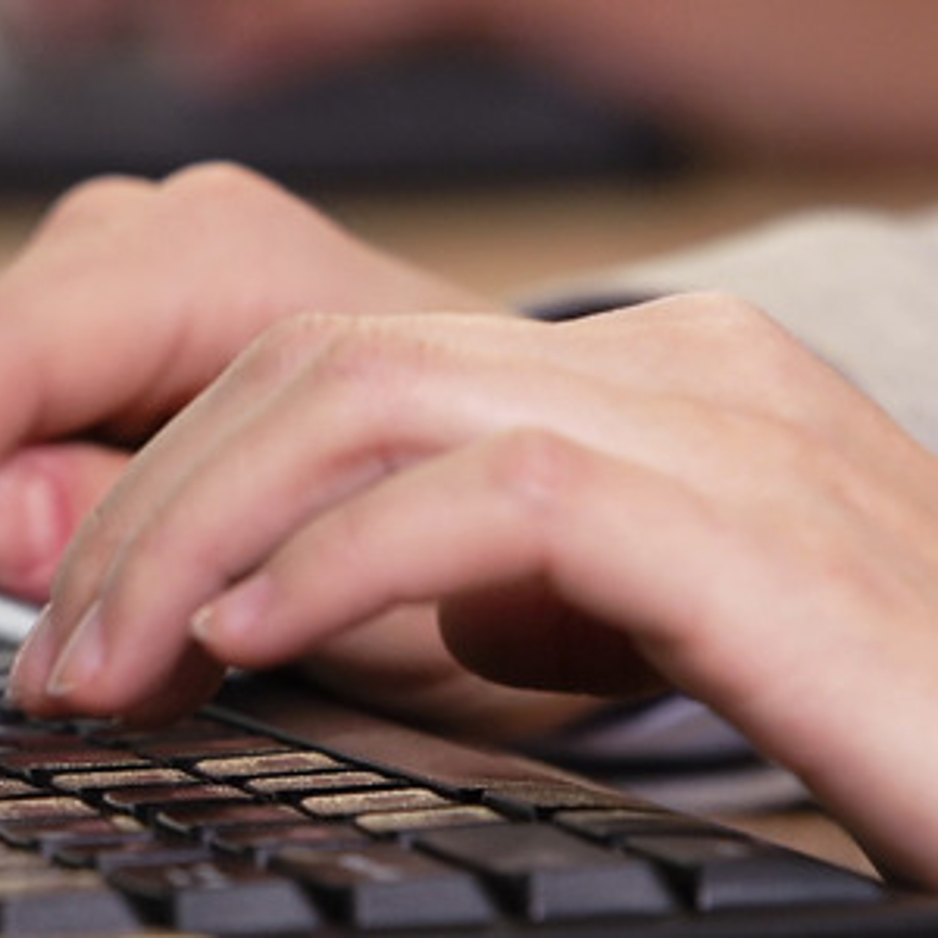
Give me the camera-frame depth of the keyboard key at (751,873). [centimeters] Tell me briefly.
The keyboard key at (751,873) sits about 37.5 centimeters away.

